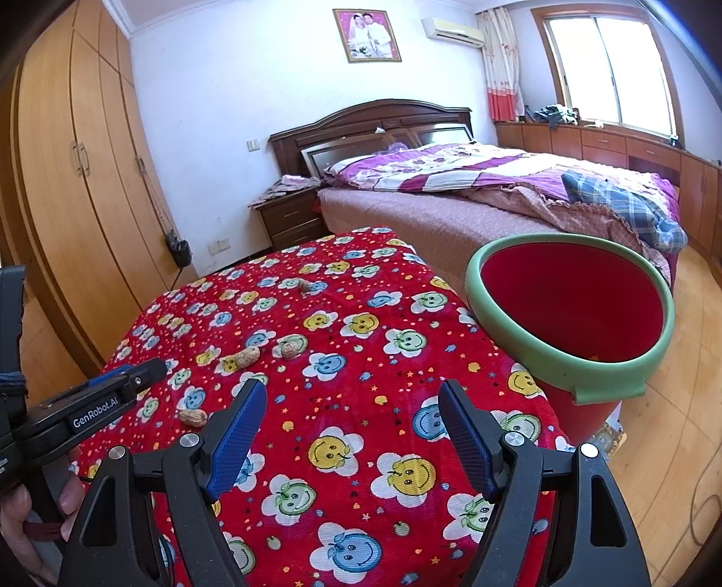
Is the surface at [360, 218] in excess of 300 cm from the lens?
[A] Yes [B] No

B

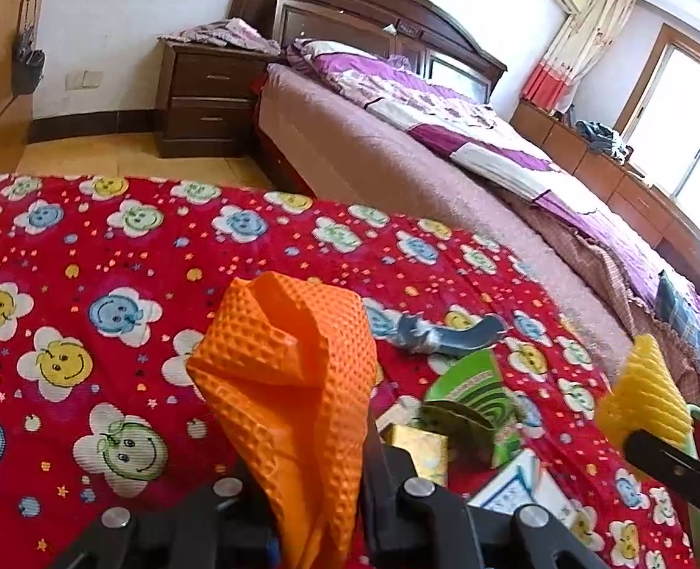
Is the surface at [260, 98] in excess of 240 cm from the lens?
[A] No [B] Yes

A

